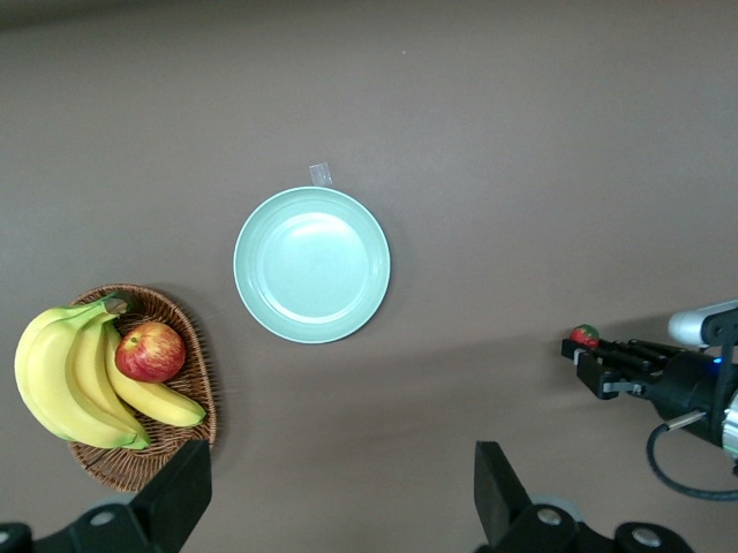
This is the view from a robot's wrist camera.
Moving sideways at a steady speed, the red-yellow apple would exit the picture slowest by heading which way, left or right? Right.
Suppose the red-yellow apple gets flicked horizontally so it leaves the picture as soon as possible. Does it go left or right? Left.
